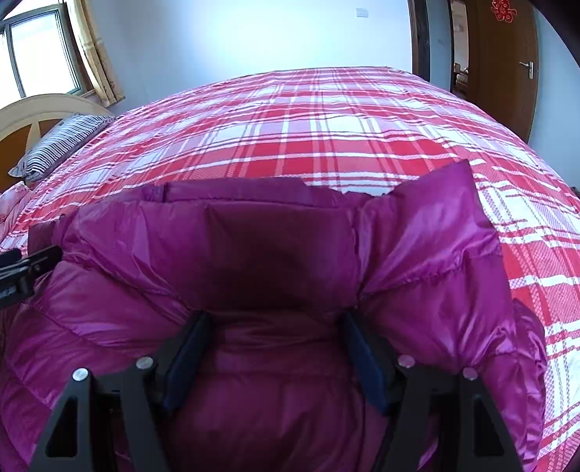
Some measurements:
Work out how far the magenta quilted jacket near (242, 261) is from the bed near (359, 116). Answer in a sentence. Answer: I'd say 32.6cm.
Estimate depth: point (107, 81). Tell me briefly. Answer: Roughly 108.3cm.
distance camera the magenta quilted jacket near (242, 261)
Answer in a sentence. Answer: That's 11.3cm.
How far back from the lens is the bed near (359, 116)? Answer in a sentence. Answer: The camera is 33.3cm from the bed near (359, 116).
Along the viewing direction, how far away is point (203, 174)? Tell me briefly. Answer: 25.5cm.
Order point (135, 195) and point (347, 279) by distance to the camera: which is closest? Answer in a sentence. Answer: Point (347, 279) is nearer the lens.
